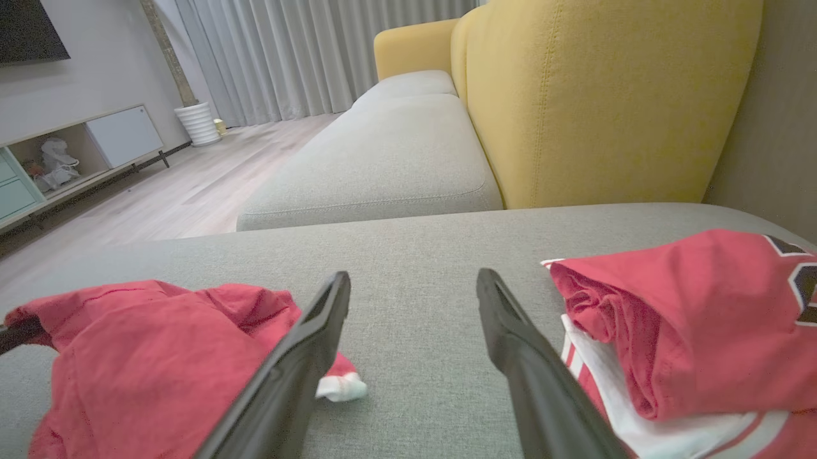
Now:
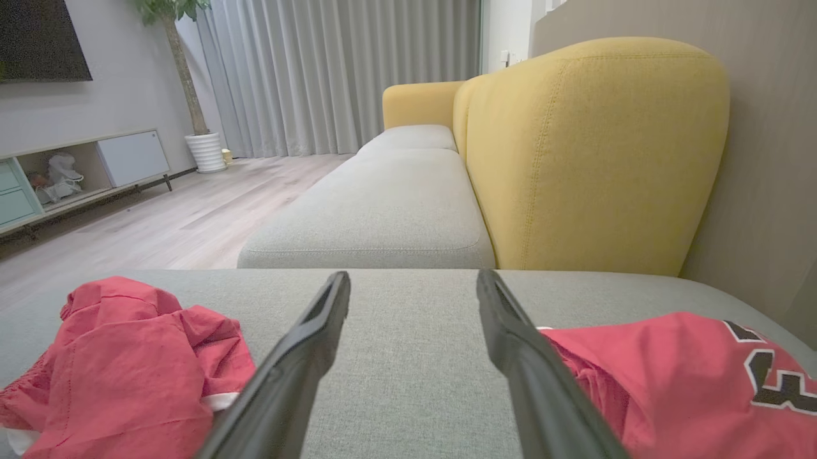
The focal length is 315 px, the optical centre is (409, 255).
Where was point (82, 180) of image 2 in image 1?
[78, 164]
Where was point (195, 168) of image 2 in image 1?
[190, 142]
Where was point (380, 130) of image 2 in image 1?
[374, 83]
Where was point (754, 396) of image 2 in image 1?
[800, 315]
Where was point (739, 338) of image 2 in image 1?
[782, 252]
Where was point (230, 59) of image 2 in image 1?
[209, 20]
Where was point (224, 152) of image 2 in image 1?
[217, 122]
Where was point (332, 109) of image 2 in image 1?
[322, 64]
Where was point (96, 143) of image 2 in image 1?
[84, 124]
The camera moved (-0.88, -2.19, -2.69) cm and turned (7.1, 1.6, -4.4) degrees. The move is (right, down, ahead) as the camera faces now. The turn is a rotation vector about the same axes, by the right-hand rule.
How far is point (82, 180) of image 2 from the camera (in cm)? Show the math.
Same point in image 1: (78, 164)
Lens distortion: too large to triangulate
Estimated depth: about 210.8 cm
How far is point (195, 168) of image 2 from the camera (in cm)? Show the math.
Same point in image 1: (190, 142)
Lens distortion: small
Corrected for the turn = (190, 142) rotated by (-7.1, -1.6, 4.4) degrees = (193, 166)
Shift in x = 193 - 195 = -2 px, too small to triangulate
Estimated depth: about 329.2 cm
